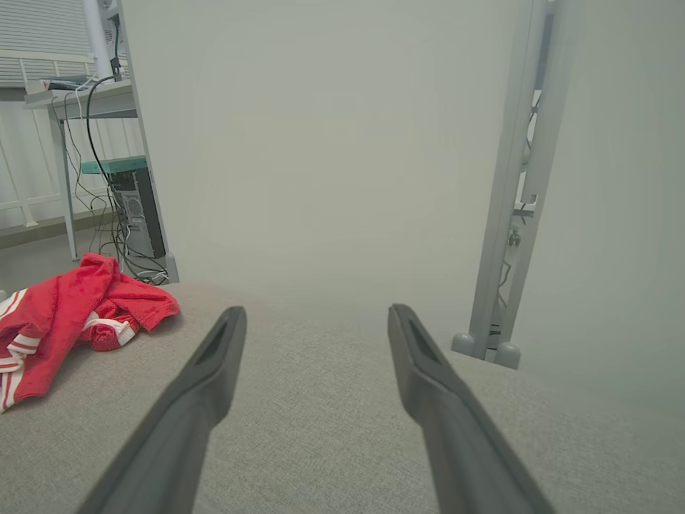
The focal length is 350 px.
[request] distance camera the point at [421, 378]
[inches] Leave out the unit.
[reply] 3.2
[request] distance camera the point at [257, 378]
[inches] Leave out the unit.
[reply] 12.9
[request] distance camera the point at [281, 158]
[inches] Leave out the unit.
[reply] 30.4
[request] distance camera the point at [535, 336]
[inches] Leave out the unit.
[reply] 23.9
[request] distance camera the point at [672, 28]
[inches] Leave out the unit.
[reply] 17.3
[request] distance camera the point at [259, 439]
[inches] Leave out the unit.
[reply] 10.1
